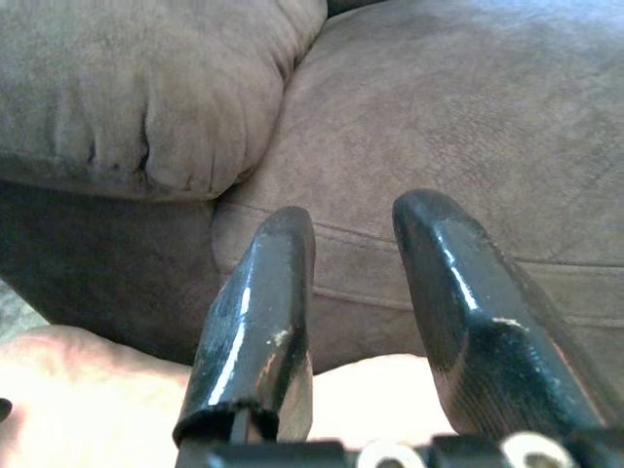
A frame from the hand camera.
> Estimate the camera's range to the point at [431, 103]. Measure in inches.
approx. 10.9 in
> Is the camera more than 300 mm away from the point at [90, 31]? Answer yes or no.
no
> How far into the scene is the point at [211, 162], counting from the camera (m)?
approx. 0.217 m
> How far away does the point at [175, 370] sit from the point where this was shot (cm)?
approx. 33.7 cm
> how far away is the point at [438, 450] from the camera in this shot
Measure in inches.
approx. 2.0 in
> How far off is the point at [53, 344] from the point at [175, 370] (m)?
approx. 0.103 m
